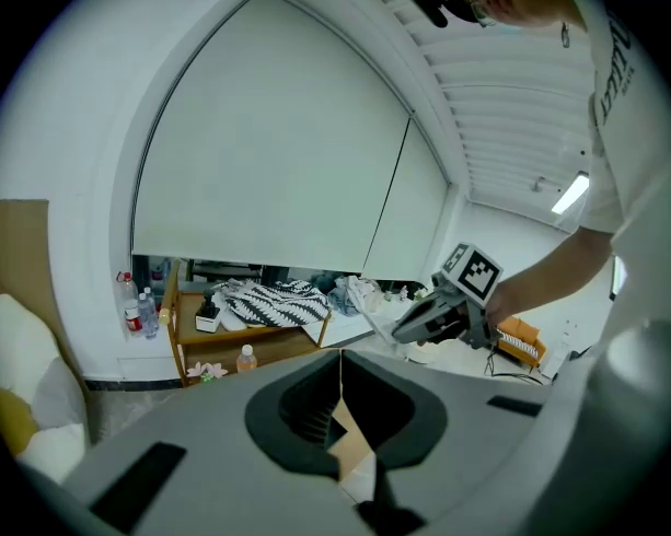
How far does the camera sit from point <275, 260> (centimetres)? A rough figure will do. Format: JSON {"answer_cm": 107}
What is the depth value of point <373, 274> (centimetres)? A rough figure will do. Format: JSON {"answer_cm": 187}
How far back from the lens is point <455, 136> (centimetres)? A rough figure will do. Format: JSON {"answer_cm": 159}
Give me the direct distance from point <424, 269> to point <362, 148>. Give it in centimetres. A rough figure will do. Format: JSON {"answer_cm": 245}
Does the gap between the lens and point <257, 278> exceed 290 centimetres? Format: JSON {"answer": false}
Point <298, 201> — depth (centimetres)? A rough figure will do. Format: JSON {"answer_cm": 102}
